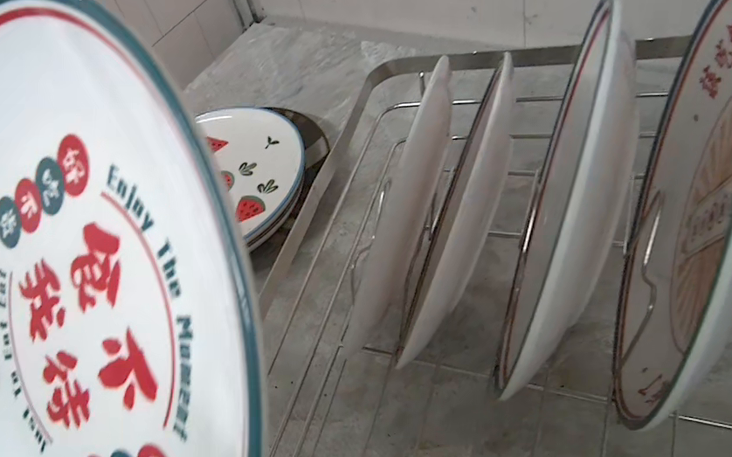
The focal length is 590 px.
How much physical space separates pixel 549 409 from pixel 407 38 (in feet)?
1.461

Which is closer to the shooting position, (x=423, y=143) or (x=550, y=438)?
(x=423, y=143)

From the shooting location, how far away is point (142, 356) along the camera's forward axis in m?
0.162

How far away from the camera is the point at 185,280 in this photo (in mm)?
149

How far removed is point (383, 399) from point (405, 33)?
442 mm

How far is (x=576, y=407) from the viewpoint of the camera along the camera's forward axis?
391 millimetres

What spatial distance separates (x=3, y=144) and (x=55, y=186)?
3.0 cm

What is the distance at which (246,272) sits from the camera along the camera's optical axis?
4.92 inches

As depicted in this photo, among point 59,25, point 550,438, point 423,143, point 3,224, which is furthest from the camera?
point 550,438

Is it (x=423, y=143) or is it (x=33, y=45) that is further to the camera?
(x=423, y=143)

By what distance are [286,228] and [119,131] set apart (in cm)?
35.9

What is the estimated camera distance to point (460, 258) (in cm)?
30.7

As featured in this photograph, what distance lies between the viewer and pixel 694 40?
36.8cm

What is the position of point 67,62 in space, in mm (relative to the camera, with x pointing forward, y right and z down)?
(157, -87, -45)

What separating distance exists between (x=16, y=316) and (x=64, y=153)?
70 millimetres

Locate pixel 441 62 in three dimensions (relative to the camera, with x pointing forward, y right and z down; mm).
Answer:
(336, 35, -81)

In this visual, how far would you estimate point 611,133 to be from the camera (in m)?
0.260

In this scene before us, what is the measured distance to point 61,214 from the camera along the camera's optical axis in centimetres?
17.7

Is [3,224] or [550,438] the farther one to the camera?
[550,438]

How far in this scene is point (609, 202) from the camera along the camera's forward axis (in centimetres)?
26.6

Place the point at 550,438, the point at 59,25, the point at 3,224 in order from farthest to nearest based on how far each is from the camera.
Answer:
the point at 550,438 > the point at 3,224 > the point at 59,25

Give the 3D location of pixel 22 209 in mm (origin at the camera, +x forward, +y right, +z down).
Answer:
(188, -123, -7)
